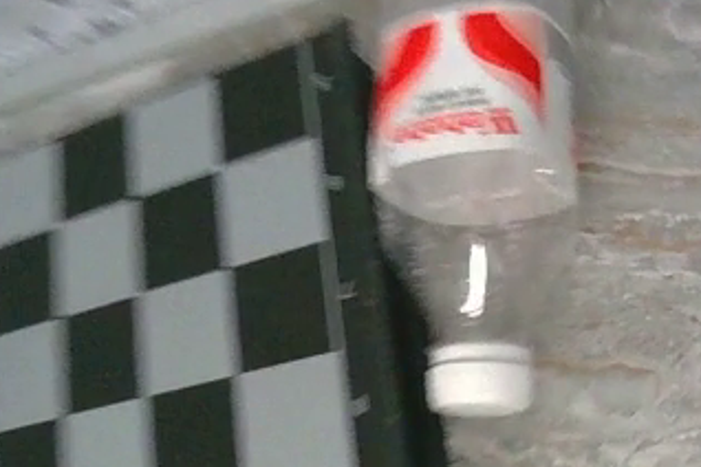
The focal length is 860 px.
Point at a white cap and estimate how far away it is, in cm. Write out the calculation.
Position in the image: (475, 377)
Opposite edges: (426, 379), (532, 379)
Span in pixels = 532 − 426 = 106 px
Physical span ≈ 3.2 cm
Distance = focal length × physical span ÷ span in pixels = 860 × 3.2 ÷ 106 = 26.0 cm
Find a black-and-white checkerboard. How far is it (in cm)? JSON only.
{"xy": [117, 349], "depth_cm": 32.3}
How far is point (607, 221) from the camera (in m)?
0.298
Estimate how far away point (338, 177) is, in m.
0.297
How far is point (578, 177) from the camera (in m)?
0.305
